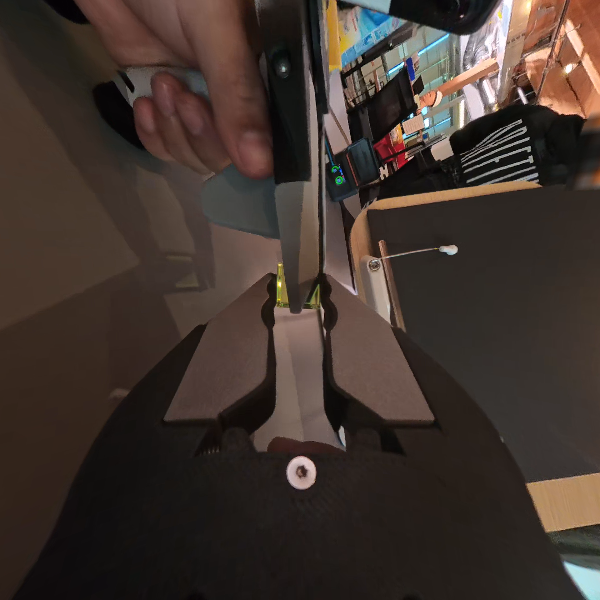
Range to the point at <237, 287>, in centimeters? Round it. 21 cm.
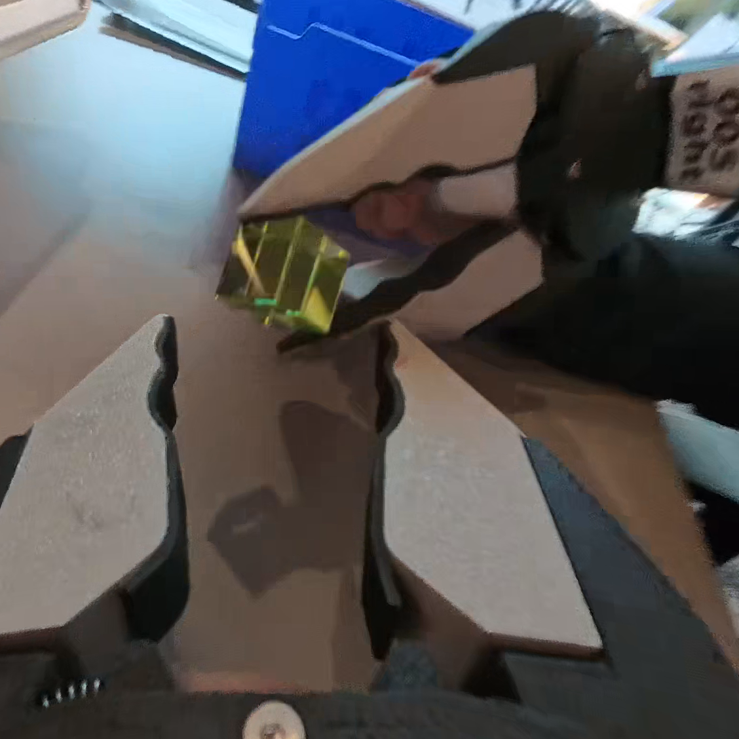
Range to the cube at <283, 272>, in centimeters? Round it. 13 cm.
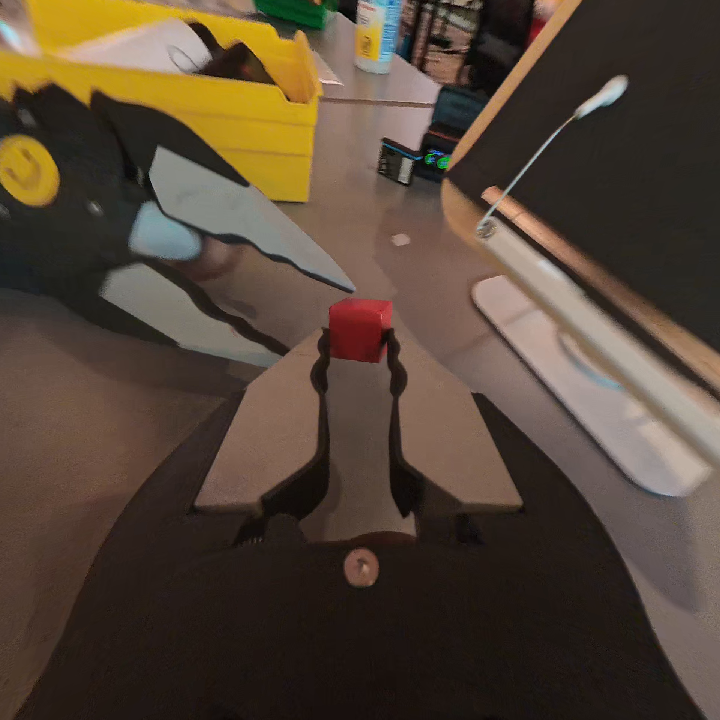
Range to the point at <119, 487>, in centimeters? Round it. 16 cm.
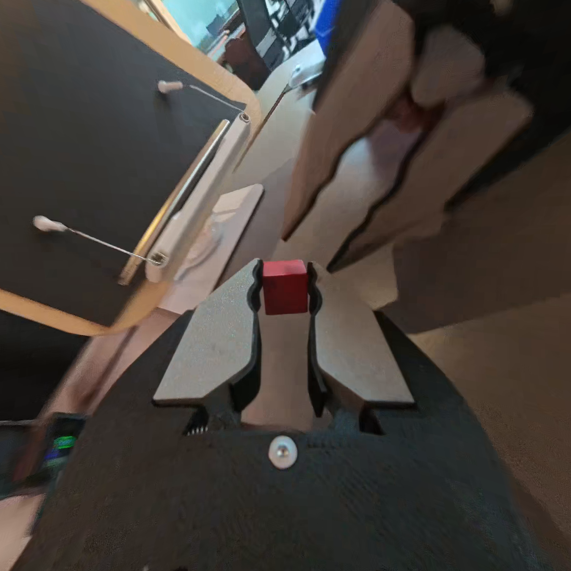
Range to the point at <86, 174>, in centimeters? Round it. 21 cm.
